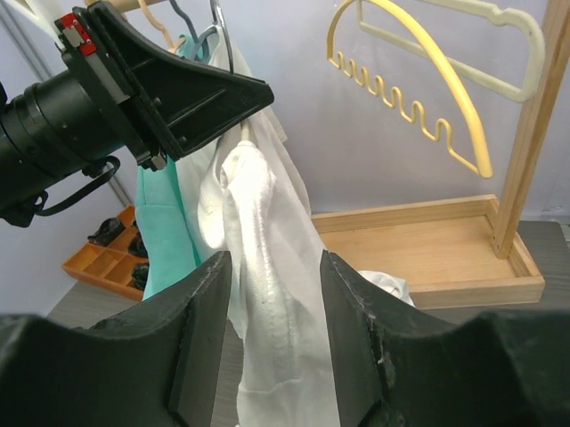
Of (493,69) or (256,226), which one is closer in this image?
(256,226)

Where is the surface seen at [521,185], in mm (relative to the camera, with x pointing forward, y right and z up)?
(534, 372, 49)

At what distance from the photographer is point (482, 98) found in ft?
2.048

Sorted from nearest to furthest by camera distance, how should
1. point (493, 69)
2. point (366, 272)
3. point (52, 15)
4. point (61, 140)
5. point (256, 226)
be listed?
point (256, 226) < point (52, 15) < point (61, 140) < point (366, 272) < point (493, 69)

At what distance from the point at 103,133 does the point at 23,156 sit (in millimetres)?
48

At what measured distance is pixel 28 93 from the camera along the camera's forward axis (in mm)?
211

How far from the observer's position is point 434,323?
0.235 feet

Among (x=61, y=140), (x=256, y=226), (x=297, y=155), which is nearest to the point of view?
(x=256, y=226)

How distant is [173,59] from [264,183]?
110 millimetres

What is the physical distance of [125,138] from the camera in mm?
214

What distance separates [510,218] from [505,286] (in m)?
0.116

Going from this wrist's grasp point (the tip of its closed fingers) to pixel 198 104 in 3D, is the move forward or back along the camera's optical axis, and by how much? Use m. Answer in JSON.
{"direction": "forward", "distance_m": 0.087}

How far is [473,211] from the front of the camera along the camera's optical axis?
744 millimetres

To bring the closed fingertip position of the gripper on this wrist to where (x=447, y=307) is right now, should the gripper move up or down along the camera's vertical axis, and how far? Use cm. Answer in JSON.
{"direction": "down", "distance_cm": 14.1}

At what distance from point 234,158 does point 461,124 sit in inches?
24.35

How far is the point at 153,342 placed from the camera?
62mm

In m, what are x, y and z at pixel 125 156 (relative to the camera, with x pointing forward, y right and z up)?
(1.009, -0.449, 0.178)

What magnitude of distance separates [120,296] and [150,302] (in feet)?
2.766

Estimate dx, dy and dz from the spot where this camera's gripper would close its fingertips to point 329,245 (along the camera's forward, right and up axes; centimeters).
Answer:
(64.3, 11.3, -4.7)

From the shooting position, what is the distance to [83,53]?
0.189 meters

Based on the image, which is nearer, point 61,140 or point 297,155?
point 61,140

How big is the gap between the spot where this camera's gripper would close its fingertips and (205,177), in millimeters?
138

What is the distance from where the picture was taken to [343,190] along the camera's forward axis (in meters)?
0.851

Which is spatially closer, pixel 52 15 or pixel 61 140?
pixel 52 15

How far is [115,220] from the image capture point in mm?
979

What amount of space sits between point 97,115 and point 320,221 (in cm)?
63.7

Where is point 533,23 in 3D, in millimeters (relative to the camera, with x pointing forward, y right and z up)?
(266, 195, 149)
